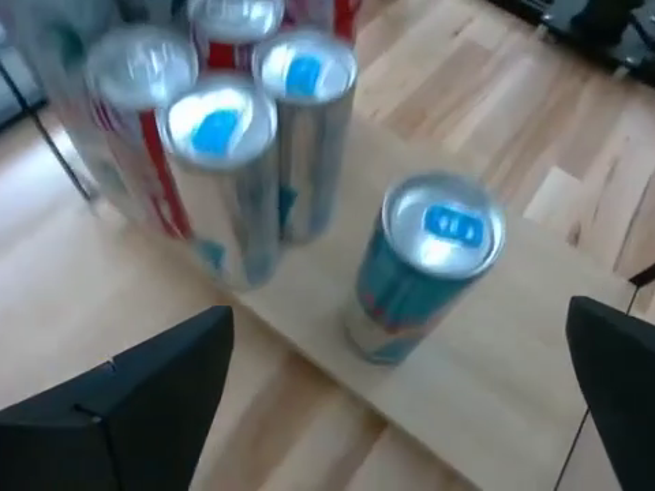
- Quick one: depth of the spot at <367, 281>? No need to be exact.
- Approximately 21 centimeters.
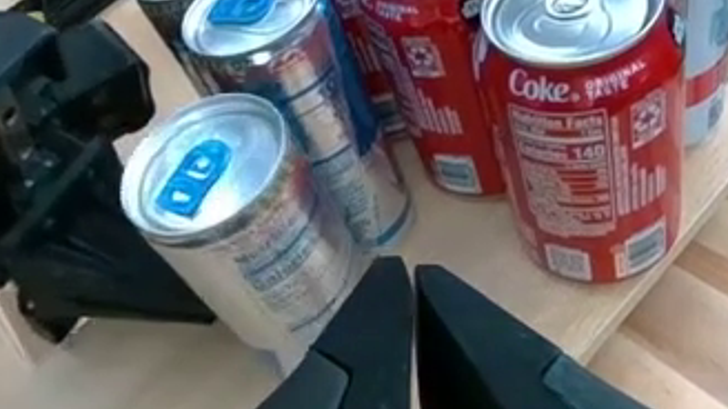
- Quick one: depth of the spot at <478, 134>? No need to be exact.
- Approximately 29 centimeters.
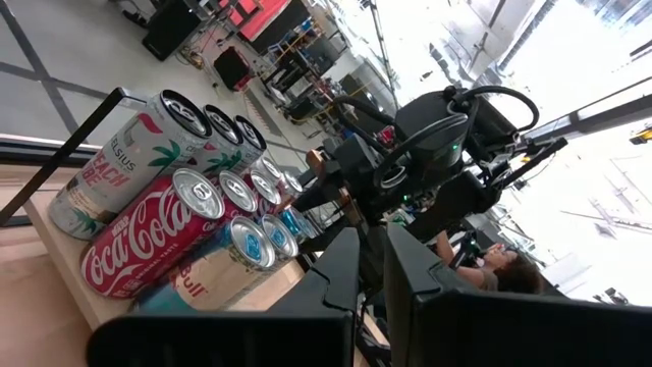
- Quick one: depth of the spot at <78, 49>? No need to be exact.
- Approximately 213 centimeters.
